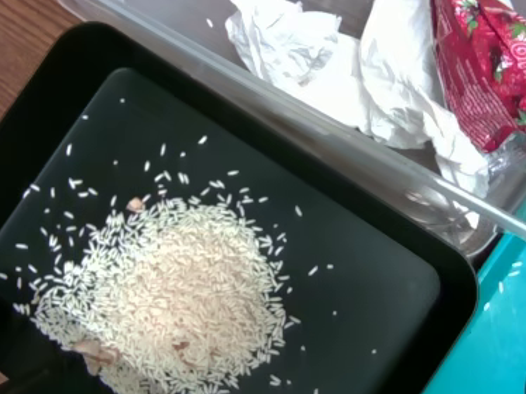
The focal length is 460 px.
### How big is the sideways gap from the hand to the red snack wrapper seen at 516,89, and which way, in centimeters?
9.5 centimeters to the right or so.

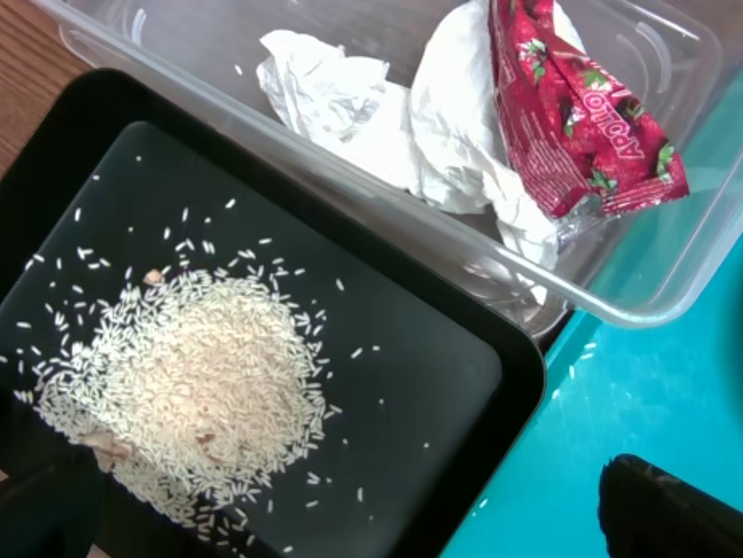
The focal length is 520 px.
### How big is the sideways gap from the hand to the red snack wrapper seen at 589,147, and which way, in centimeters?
9.5 centimeters to the right or so.

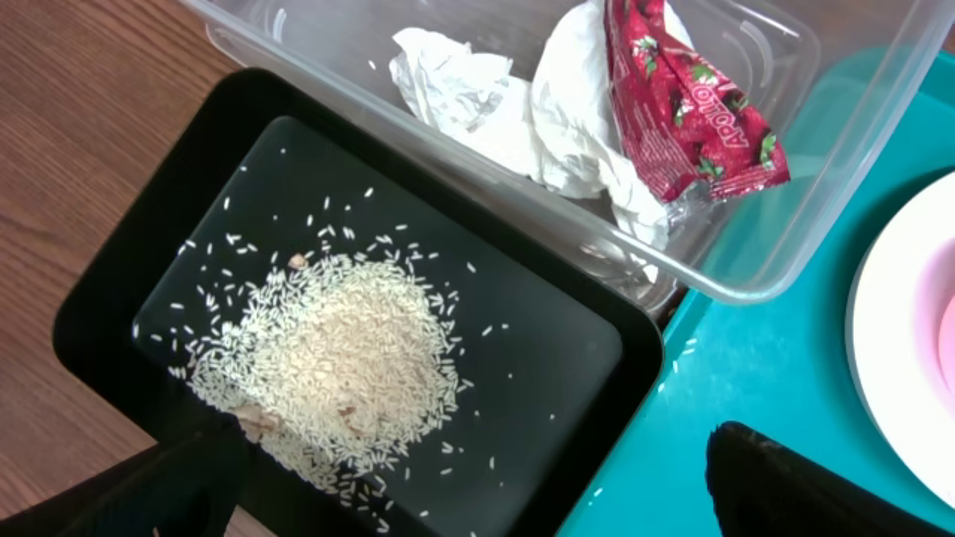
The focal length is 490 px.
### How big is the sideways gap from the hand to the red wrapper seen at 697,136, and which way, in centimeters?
9.5 centimeters to the right or so.

